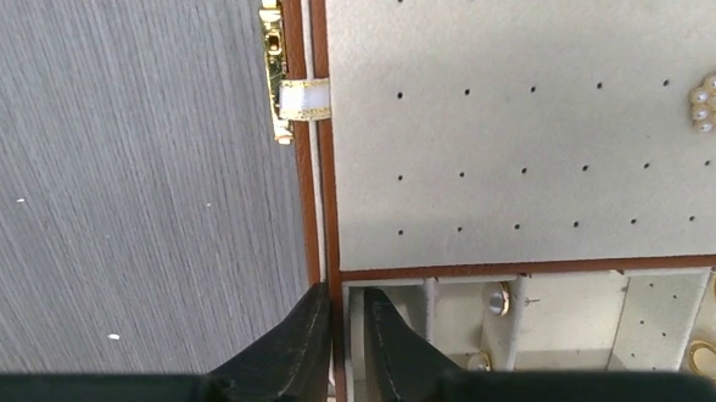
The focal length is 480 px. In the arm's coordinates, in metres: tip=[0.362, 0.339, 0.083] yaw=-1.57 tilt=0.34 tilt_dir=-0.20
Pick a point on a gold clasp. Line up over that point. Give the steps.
Gold clasp: pixel (270, 12)
Going straight down, the gripper lands at: (346, 295)
Error right in the image ≈ -0.017 m
Error up in the image ≈ 0.080 m
Image right, in the arm's axes = (cos(yaw), sin(yaw)) = (cos(-1.57), sin(-1.57)) = (0.001, -1.000)
Image up, in the arm's axes = (-sin(yaw), cos(yaw)) = (1.000, 0.001)
Move = error right × image right + error up × image up = -0.017 × (0.001, -1.000) + 0.080 × (1.000, 0.001) = (0.080, 0.017) m
Goal = tip + move = (0.362, 0.339) + (0.080, 0.017) = (0.442, 0.356) m
Distance to move = √(0.080² + 0.017²) = 0.082 m
Lined up before moving (within 0.02 m)? 0.082 ≥ 0.02, so no
